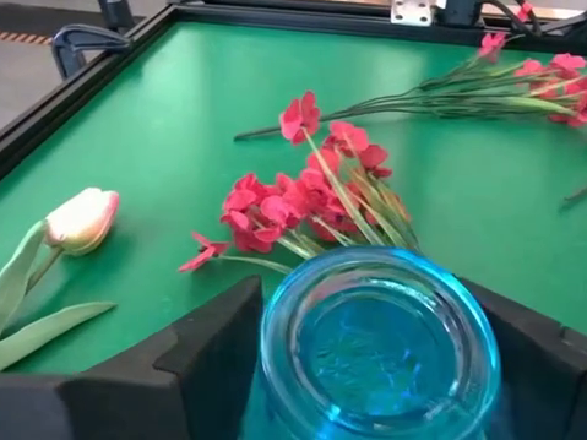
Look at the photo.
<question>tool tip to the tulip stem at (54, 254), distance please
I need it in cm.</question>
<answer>20.3 cm</answer>
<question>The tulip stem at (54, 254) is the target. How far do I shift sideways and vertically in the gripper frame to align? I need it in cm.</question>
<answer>left: 16.4 cm and down: 4.0 cm</answer>
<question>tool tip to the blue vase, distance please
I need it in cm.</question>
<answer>3.0 cm</answer>
